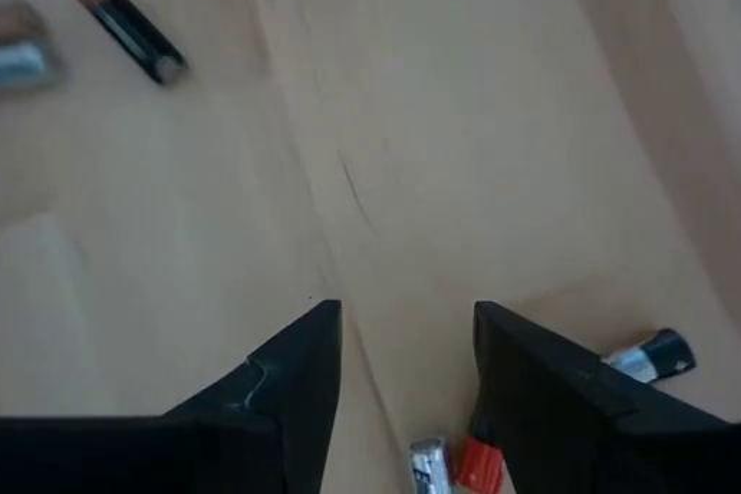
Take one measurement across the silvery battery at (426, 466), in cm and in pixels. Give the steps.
Physical size: about 1.1 cm
Edge pixels: (413, 468), (449, 464)
Size in pixels = sqrt((449 - 413)^2 + (468 - 464)^2) = 36 px
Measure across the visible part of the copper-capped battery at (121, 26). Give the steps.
Physical size: about 1.3 cm
Edge pixels: (112, 36), (139, 10)
Size in pixels = sqrt((139 - 112)^2 + (36 - 10)^2) = 37 px
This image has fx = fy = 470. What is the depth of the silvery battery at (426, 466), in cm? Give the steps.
Depth = focal length * physical size / size in pixels = 470 * 1.1 / 36 = 14.4 cm
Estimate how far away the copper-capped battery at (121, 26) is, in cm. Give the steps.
Depth = focal length * physical size / size in pixels = 470 * 1.3 / 37 = 16.5 cm
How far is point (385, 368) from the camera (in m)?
0.156
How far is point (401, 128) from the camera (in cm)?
16.1
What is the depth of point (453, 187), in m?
0.158
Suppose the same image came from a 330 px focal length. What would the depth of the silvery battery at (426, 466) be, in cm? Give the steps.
Depth = focal length * physical size / size in pixels = 330 * 1.1 / 36 = 10.1 cm
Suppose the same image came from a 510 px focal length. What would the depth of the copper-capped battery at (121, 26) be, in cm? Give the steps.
Depth = focal length * physical size / size in pixels = 510 * 1.3 / 37 = 17.9 cm
